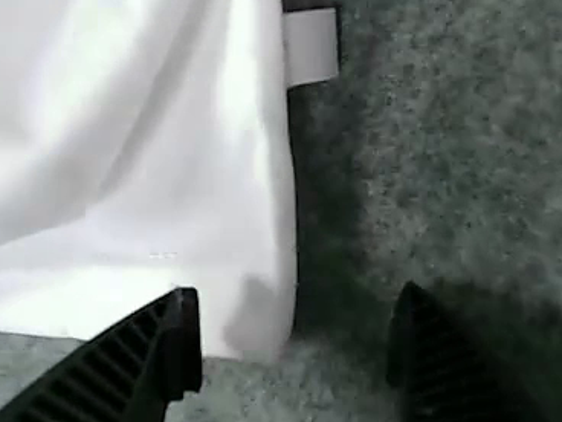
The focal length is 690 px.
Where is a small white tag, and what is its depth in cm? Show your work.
Position in the image: (309, 43)
Opposite edges: (285, 48), (338, 47)
Span in the image = √((338 - 285)² + (48 - 47)²) = 53 px
Real span ≈ 1.2 cm
Distance = focal length × real span / span in the image = 690 × 1.2 / 53 = 15.6 cm
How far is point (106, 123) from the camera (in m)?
0.174
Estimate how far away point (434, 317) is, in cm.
11.8
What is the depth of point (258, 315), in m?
0.152
